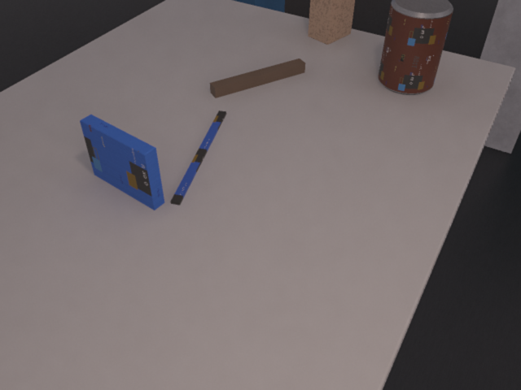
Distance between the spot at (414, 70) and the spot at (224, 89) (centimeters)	24 cm
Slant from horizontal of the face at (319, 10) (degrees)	90 deg
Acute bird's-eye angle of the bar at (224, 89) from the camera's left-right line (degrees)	30 deg
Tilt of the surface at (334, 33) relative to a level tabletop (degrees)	90 deg
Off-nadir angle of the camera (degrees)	48 deg
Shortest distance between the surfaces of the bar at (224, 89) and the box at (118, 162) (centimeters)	18 cm
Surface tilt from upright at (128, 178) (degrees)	0 deg
